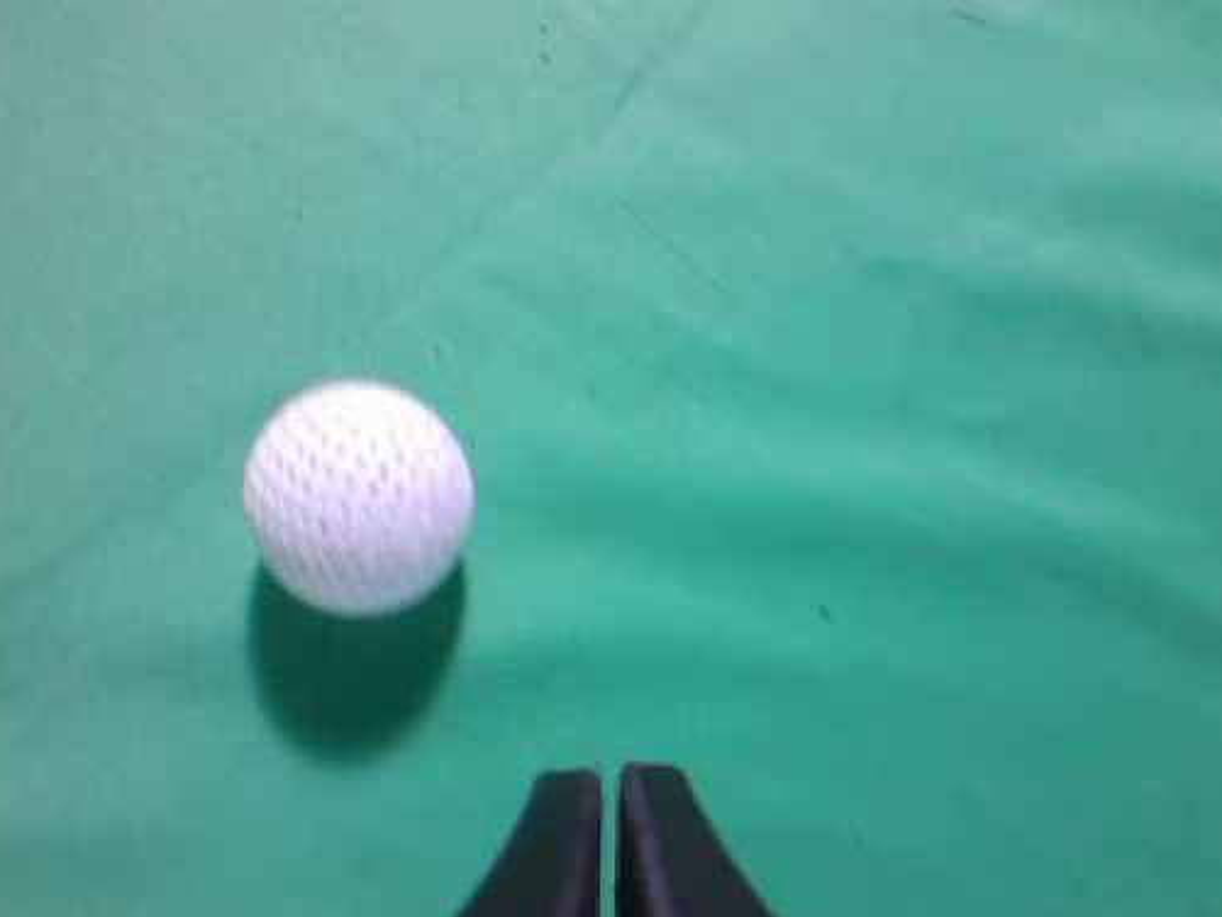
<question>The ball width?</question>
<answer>About 3.8 centimeters</answer>
